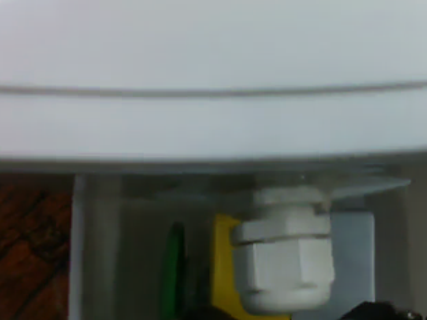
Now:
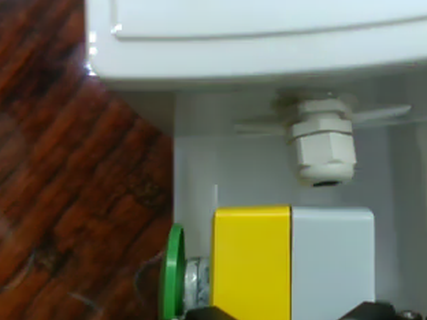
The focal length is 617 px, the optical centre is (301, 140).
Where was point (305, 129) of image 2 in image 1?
[263, 231]
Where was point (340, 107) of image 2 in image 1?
[316, 197]
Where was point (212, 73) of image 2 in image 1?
[112, 154]
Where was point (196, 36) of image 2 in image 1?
[86, 90]
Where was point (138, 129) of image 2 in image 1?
hidden
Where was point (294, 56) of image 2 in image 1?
[252, 133]
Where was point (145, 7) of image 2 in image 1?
[0, 35]
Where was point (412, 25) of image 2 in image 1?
out of view
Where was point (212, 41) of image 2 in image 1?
[115, 100]
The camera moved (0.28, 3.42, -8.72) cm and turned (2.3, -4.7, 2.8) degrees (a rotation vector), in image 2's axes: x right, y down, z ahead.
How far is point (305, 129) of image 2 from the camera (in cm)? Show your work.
Match in image 1: (263, 231)
Lens distortion: small
With the camera's turn undone = (263, 231) rotated by (-2.3, 4.7, -2.8) degrees = (319, 257)
Parallax in y = 257 − 129 = 128 px
Pixels from centre = 257 − 140 = 117 px
Depth = (focal length × move down − pixels from centre × move ahead) ÷ parallax = (617 × 3.42 − 117 × (-8.72)) ÷ 128 = (2110.14 − (-1020.24)) ÷ 128 = 3130.38 ÷ 128 = 24.5 cm
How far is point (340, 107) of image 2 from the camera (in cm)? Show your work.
Match in image 1: (316, 197)
Lens distortion: small
With the camera's turn undone = (316, 197) rotated by (-2.3, 4.7, -2.8) degrees = (370, 220)
Parallax in y = 220 − 107 = 113 px
Pixels from centre = 220 − 140 = 80 px
Depth = (focal length × move down − pixels from centre × move ahead) ÷ parallax = (617 × 3.42 − 80 × (-8.72)) ÷ 113 = (2110.14 − (-697.6)) ÷ 113 = 2807.74 ÷ 113 = 24.8 cm
